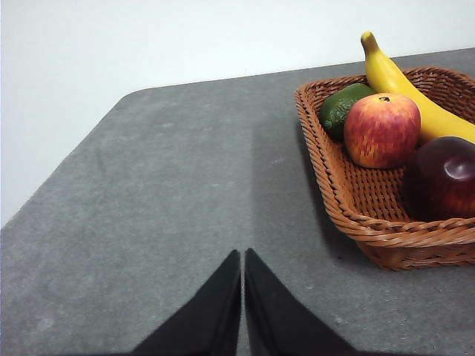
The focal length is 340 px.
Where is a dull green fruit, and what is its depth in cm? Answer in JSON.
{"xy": [343, 107], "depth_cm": 37.2}
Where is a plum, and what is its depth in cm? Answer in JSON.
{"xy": [444, 179], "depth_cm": 23.0}
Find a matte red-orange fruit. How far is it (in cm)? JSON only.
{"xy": [382, 130], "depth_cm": 30.7}
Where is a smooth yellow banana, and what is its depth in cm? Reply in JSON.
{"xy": [404, 84], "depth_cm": 37.1}
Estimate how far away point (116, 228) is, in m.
0.333
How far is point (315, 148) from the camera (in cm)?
29.6
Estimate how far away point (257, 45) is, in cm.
67.6
